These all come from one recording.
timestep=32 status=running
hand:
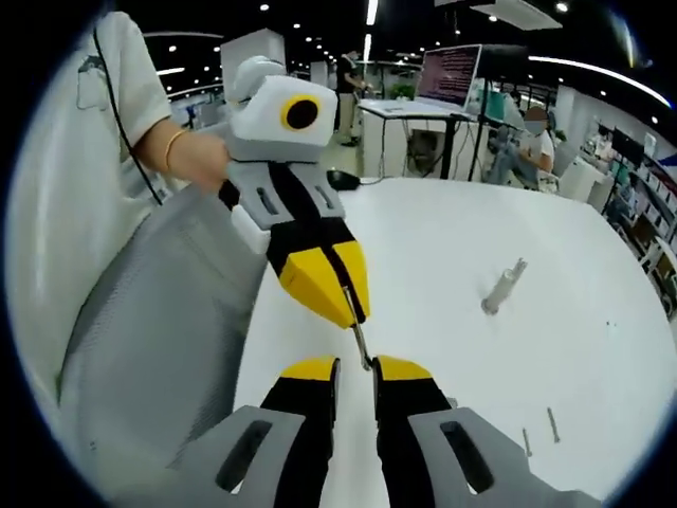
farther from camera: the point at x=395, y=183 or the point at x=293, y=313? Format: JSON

{"answer": "point at x=395, y=183"}

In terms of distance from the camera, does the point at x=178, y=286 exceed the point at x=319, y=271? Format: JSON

{"answer": true}

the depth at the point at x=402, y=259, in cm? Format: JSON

{"answer_cm": 31.8}

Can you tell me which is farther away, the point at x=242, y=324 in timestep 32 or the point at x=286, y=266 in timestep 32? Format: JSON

{"answer": "point at x=242, y=324 in timestep 32"}

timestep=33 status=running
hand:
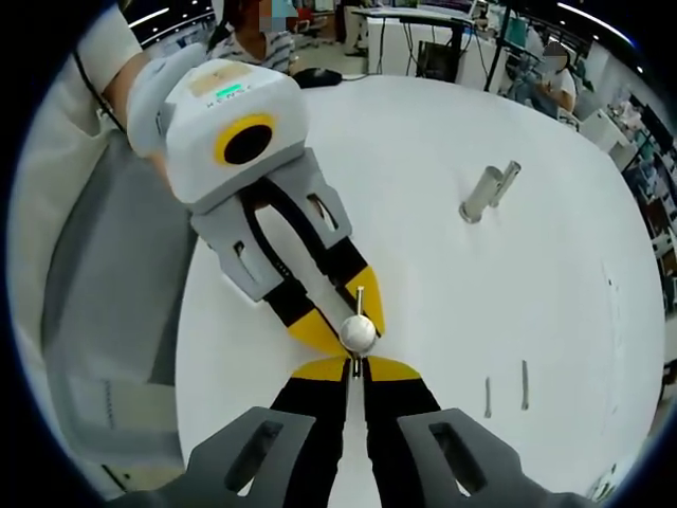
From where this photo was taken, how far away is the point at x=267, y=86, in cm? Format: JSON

{"answer_cm": 6.4}

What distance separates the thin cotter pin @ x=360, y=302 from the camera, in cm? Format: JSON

{"answer_cm": 12.4}

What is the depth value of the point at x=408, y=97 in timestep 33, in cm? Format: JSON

{"answer_cm": 31.7}

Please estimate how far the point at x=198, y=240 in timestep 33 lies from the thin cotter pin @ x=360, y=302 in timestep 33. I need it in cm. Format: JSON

{"answer_cm": 20.6}

